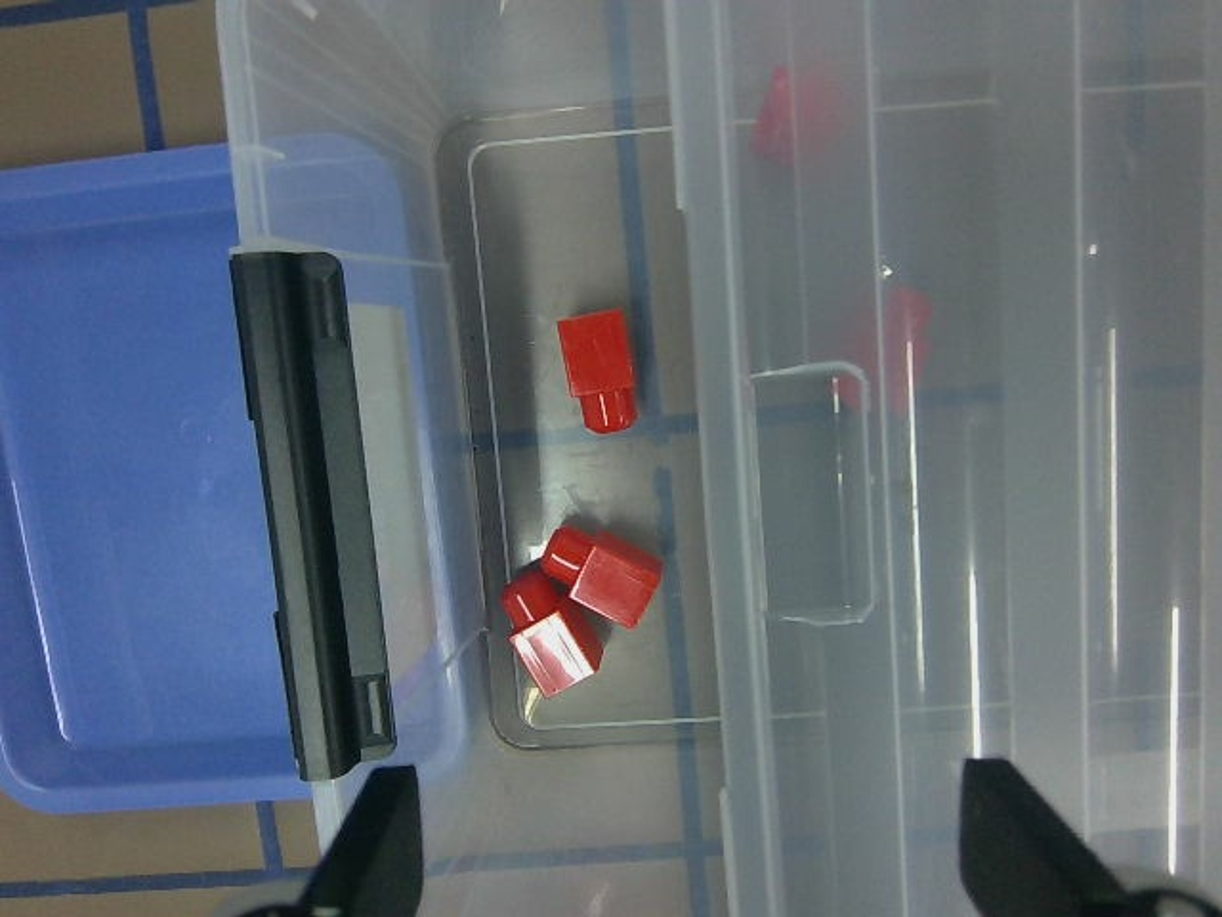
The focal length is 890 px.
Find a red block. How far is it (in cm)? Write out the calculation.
Position in the image: (613, 577)
Edges: (549, 546), (651, 597)
Size in the image = √((651 − 549)² + (597 − 546)²) = 114 px
Actual size ≈ 5.6 cm
Depth = focal length × actual size ÷ size in the image = 890 × 5.6 ÷ 114 = 43.7 cm
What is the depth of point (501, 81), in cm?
40.8
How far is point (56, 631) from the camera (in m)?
0.479
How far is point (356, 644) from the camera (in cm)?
30.3
